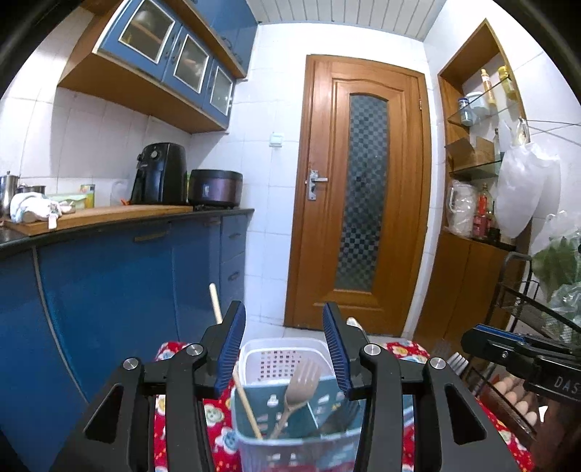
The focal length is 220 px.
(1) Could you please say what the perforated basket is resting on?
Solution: A red patterned cloth
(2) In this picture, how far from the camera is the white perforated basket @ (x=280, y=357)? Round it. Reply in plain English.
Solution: 13 inches or so.
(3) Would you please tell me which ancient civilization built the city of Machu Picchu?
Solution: Machu Picchu was built by the Inca civilization.
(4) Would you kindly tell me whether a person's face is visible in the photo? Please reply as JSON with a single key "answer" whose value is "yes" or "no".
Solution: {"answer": "no"}
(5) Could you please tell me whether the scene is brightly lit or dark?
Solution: The scene is brightly lit.
